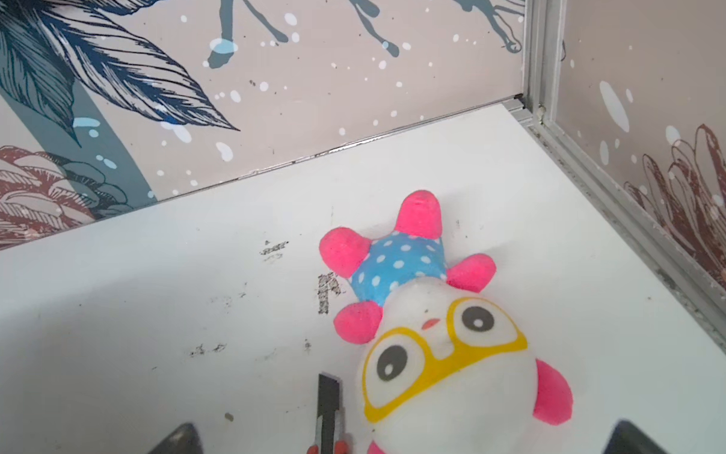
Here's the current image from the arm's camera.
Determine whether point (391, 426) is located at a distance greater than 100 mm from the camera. yes
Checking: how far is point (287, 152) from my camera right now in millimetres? 599
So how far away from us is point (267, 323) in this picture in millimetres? 395
